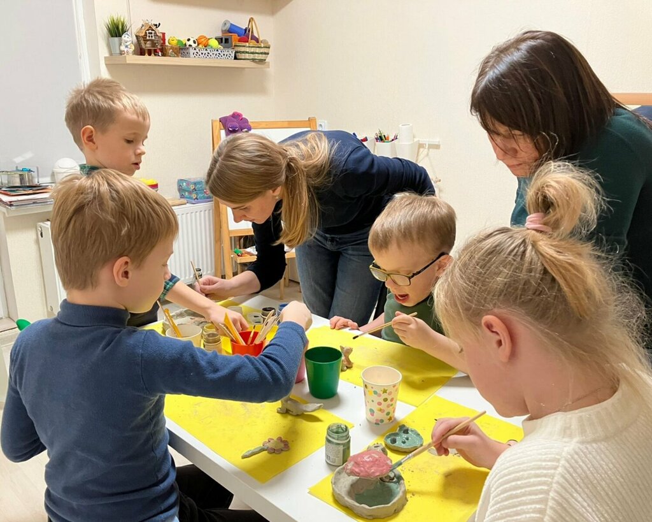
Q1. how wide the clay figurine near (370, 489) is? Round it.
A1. 11 cm

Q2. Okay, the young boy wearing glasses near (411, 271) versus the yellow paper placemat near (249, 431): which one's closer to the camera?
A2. the yellow paper placemat

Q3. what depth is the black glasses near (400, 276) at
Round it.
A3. 177 cm

